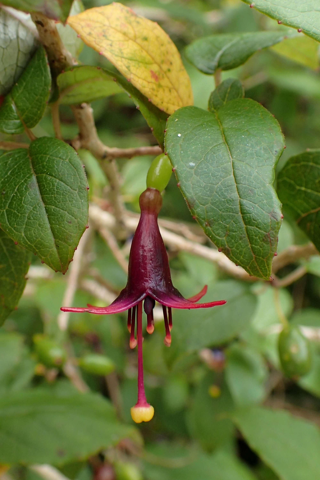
How far apart, point to point, are the dark purple flower tube near (147, 290) and the green leaf near (231, 177) in mm?
23mm
In this picture, how far from the camera is the yellow leaf near (137, 53) in mm?
106mm
Report the point-to-point distance between the yellow leaf near (137, 53) and the unripe green fruit near (294, 352). Use mm.
84mm
In terms of distance to the camera, which is greater: the green leaf near (231, 177) or the unripe green fruit near (294, 352)?
the unripe green fruit
How much distance separates the camera from the dark purple flower tube in mm?
97mm
